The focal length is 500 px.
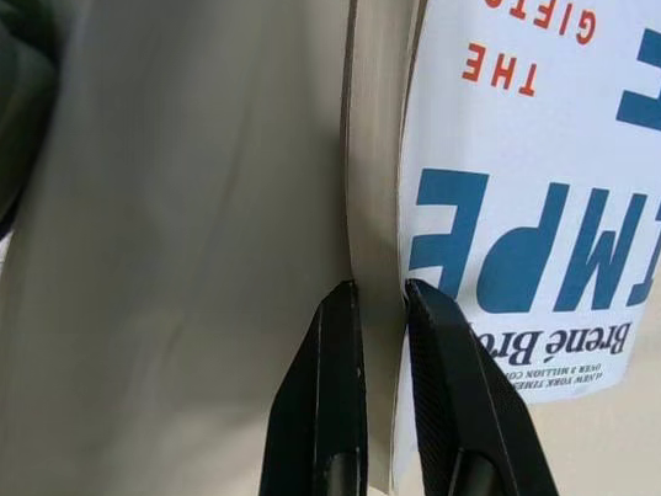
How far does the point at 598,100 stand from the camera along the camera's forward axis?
0.111m

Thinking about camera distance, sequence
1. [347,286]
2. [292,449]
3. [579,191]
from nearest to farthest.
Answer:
[292,449] → [347,286] → [579,191]

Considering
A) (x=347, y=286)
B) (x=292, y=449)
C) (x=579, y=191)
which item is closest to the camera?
(x=292, y=449)

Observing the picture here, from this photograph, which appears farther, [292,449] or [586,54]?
[586,54]

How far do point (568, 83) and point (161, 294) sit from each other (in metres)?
0.097

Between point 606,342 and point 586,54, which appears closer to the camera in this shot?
point 586,54

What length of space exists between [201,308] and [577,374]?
0.106 m

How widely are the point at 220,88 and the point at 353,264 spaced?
1.67 inches

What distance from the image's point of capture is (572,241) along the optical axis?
0.398 feet

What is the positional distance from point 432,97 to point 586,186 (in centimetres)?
5.3

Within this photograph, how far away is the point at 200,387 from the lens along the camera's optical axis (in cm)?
10.6

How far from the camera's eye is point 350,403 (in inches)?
2.79

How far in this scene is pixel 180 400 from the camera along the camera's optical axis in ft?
0.347

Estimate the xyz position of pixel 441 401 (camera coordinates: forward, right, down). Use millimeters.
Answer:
(75, 17, 23)

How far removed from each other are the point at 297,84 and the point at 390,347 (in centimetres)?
5.6

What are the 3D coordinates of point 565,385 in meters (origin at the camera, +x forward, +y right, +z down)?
(0.139, 0.066, 0.039)

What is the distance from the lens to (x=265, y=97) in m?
0.096

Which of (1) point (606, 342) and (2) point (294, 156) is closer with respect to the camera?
(2) point (294, 156)

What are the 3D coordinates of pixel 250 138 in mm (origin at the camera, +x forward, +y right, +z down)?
(97, -16, -22)

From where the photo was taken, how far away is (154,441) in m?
0.106

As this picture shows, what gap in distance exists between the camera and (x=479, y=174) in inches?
4.02

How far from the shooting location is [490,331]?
11.8 cm
